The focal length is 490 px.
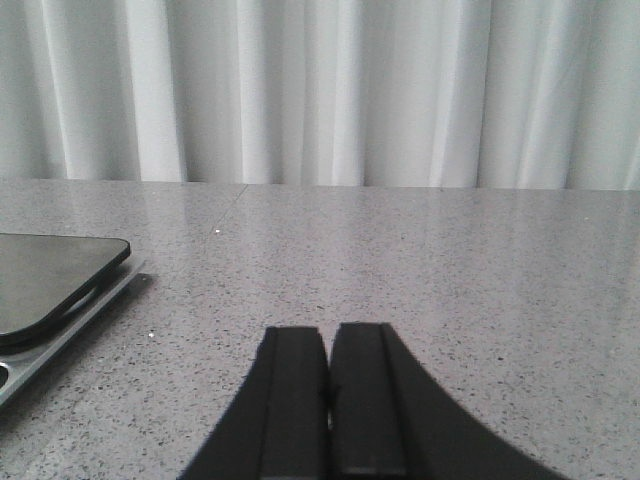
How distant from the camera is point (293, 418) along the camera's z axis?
7.5cm

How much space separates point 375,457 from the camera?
0.070 metres

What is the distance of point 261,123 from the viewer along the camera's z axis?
0.698 meters

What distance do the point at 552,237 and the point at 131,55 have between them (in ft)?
1.908

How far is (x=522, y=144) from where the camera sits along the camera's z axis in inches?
27.59

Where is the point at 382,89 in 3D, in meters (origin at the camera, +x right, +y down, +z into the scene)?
(0.091, -0.193, 0.687)

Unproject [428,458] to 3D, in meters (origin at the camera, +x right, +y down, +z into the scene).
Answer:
(0.014, 0.029, 0.064)

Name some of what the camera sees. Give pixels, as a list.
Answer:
- scale [50,285]

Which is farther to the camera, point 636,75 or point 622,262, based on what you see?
point 636,75

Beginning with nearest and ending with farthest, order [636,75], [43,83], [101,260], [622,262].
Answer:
1. [101,260]
2. [622,262]
3. [636,75]
4. [43,83]

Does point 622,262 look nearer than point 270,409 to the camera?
No

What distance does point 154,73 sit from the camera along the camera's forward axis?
67.9 cm

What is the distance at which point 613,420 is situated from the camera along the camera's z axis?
0.265m

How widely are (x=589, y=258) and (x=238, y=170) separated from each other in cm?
47.1

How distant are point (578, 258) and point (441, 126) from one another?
28.9 centimetres

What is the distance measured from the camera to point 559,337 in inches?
13.40

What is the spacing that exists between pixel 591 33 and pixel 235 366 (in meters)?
0.636

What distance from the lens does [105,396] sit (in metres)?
0.275
